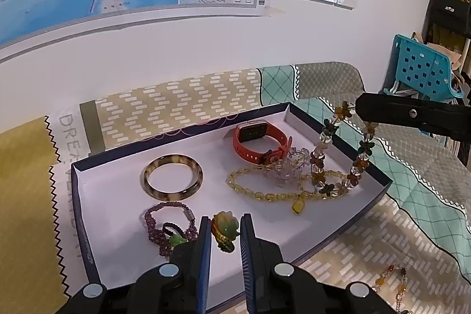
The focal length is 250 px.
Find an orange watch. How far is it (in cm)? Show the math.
Position in the image: (246, 132)
Opposite edges: (233, 142), (291, 142)
Size in the image = 291 - 233 = 58 px
Physical size ≈ 7.2 cm
Depth = focal length × physical size / size in the image = 250 × 7.2 / 58 = 31.0 cm
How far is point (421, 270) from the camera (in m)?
0.176
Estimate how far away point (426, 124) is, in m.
0.111
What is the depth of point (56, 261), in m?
0.170
